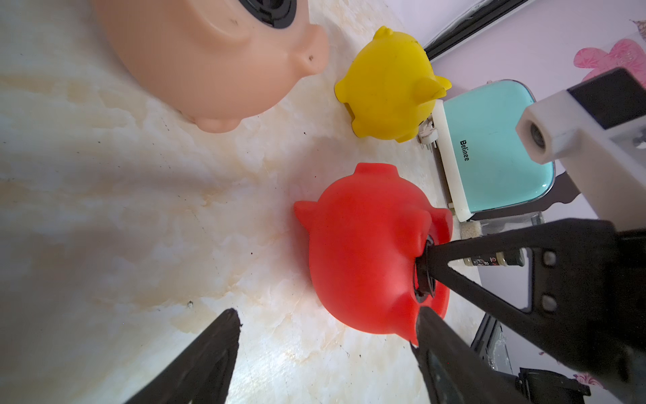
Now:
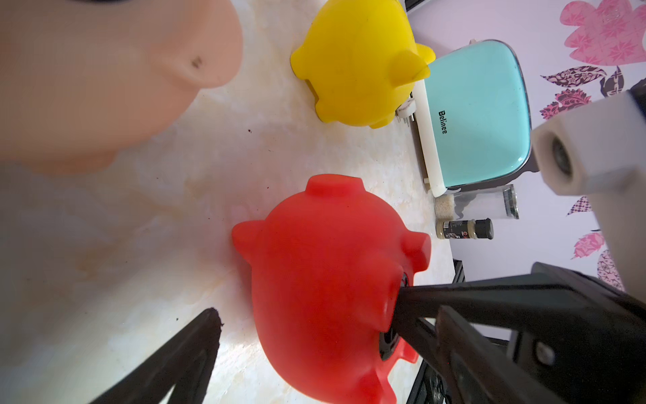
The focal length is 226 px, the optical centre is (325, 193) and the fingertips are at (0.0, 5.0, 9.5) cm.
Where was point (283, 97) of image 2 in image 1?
[328, 113]
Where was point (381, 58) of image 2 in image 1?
[406, 83]
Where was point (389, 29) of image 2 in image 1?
[412, 62]
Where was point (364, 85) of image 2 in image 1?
[392, 103]
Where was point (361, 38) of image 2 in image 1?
[390, 69]
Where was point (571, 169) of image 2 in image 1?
[544, 141]
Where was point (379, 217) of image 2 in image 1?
[410, 189]
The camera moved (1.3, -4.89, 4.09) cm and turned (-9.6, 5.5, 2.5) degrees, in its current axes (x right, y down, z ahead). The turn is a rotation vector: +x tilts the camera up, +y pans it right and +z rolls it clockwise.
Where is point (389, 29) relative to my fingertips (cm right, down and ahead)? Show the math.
Same point in image 1: (412, 62)
Lens distortion: small, but non-square pixels can throw off triangulation
Depth ≈ 18.3 cm
Right of the camera ≈ 5.2 cm
Down from the camera ≈ -12.4 cm
Offset = (right, down, depth) − fingertips = (5.2, -12.4, 18.3) − (0.0, 5.0, 9.5) = (5.2, -17.4, 8.8) cm
Between the fingers? no
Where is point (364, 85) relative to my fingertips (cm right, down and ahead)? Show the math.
Same point in image 1: (392, 103)
Lens distortion: small
Without the rotation = (392, 103) rotated by (9.6, -5.5, -2.5) degrees = (369, 56)
Disparity in y = 56 − 85 = -29 px
Pixels from centre = 56 − 193 = -137 px
Depth = (focal length × move down − pixels from centre × move ahead) / disparity = (226 × (-4.89) − (-137) × 4.09) / (-29) = (-1105.14 − (-560.33)) / (-29) = -544.81 / (-29) = 18.8 cm
Right of the camera ≈ 3.3 cm
Down from the camera ≈ -8.4 cm
Offset = (right, down, depth) − fingertips = (3.3, -8.4, 18.8) − (0.0, 5.0, 9.5) = (3.3, -13.4, 9.3) cm
Between the fingers? no
